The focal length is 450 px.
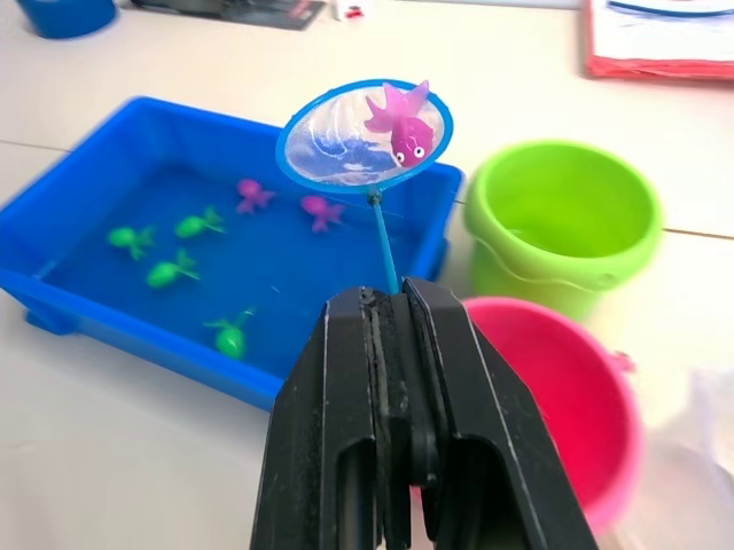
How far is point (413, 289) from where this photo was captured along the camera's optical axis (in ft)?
0.270

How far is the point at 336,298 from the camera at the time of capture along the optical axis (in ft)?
0.261

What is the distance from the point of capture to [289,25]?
61.4 cm

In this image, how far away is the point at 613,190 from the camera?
0.282 m

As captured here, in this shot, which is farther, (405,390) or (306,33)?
(306,33)

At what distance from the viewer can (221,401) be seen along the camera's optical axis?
0.286 meters

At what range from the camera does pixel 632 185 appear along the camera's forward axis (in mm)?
270

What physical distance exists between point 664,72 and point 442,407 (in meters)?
0.571

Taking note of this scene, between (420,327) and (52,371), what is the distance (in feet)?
1.096

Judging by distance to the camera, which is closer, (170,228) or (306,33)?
(170,228)

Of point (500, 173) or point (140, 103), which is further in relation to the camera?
point (140, 103)

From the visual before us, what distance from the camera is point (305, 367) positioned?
0.221 feet

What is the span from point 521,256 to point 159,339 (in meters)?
0.209

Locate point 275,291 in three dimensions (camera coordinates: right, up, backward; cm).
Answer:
(-6.6, -1.5, -32.4)

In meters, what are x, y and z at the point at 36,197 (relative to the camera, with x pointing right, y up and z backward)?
(-0.239, 0.053, -0.320)

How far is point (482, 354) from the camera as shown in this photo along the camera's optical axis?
6.7cm

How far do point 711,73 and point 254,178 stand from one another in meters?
0.495
